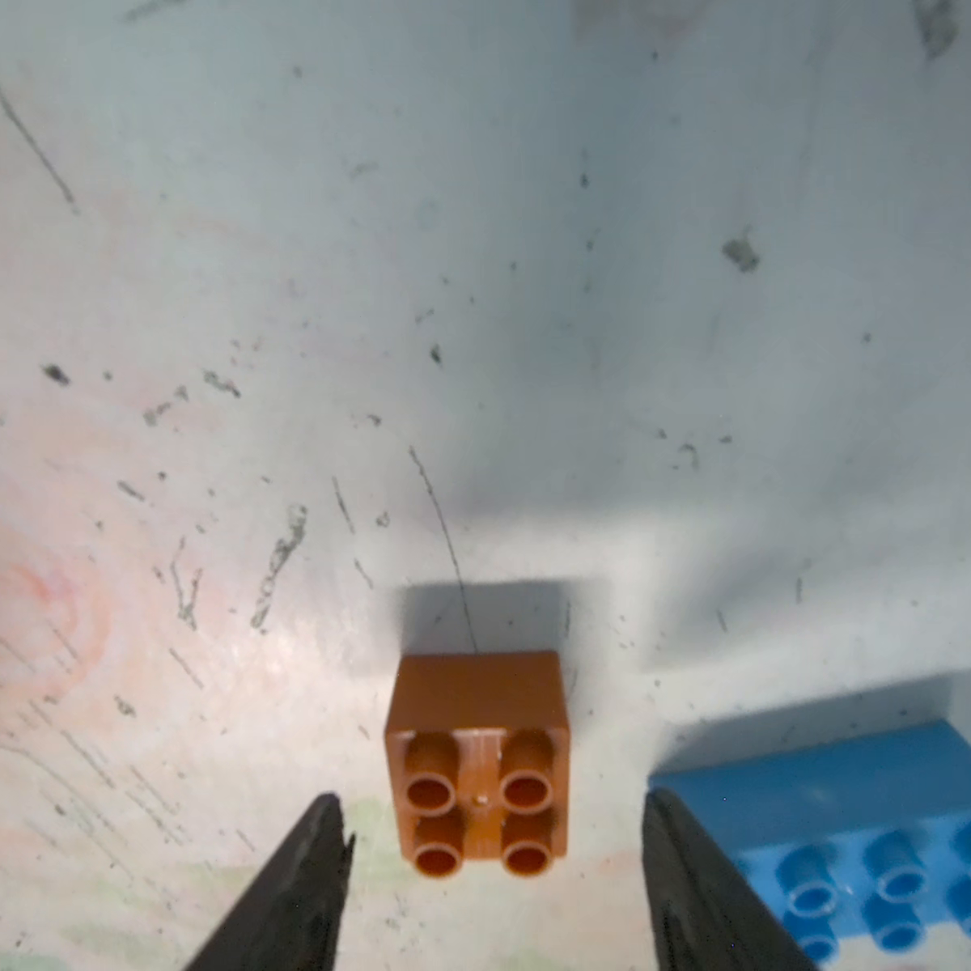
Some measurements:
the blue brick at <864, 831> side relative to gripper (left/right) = right
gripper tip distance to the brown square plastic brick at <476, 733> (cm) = 1.4
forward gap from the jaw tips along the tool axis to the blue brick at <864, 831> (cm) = 0.5
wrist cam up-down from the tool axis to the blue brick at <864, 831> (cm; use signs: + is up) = -1.2
